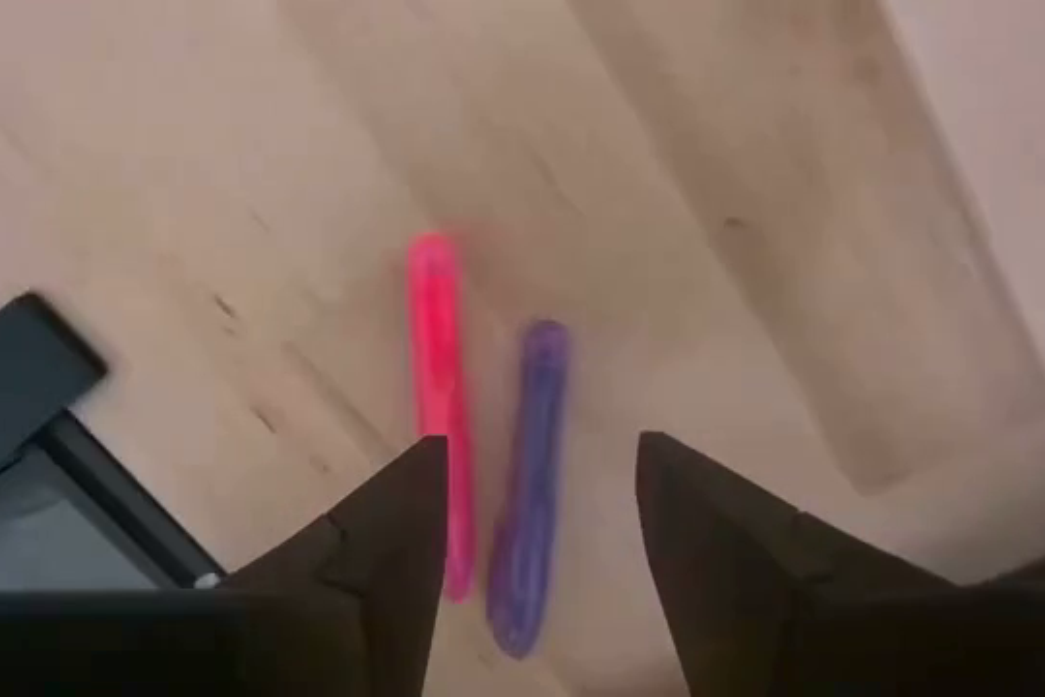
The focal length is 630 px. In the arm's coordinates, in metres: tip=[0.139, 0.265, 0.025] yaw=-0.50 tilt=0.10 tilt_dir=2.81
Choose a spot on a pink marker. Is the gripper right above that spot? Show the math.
Pink marker: at (438, 395)
Going straight down, the gripper lands at: (551, 379)
Gap right in the image ≈ -0.025 m
Gap up in the image ≈ -0.004 m
Image right, in the arm's axes = (cos(yaw), sin(yaw)) = (cos(-0.50), sin(-0.50)) = (0.878, -0.479)
Image up, in the arm's axes = (-sin(yaw), cos(yaw)) = (0.479, 0.878)
Move = gap right × image right + gap up × image up = -0.025 × (0.878, -0.479) + (-0.004) × (0.479, 0.878) = (-0.024, 0.008) m
New position = tip + move = (0.139, 0.265) + (-0.024, 0.008) = (0.115, 0.273) m
Length of the move = √((-0.024)² + 0.008²) = 0.025 m
Lined up (within 0.02 m)? 0.025 ≥ 0.02, so no
